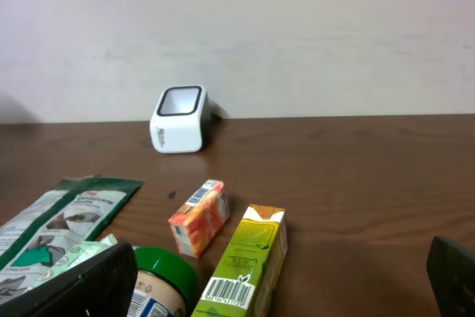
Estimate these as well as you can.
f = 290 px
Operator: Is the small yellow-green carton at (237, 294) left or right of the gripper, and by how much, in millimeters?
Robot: Measured left/right from the fingertips, the small yellow-green carton at (237, 294) sits 28 mm left.
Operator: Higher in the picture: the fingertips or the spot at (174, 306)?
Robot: In the picture, the fingertips appear higher than the spot at (174, 306).
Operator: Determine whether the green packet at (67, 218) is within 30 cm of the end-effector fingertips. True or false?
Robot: False
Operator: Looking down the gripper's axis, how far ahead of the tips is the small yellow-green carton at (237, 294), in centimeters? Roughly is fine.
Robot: Looking down the gripper's axis, the fingertips are behind the small yellow-green carton at (237, 294) by 7 cm.
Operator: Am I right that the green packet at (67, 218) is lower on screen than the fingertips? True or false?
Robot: False.
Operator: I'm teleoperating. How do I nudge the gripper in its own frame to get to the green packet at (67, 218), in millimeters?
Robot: The fingertips will meet the green packet at (67, 218) after a gripper-frame move of 258 mm left, 140 mm down and 215 mm forward.
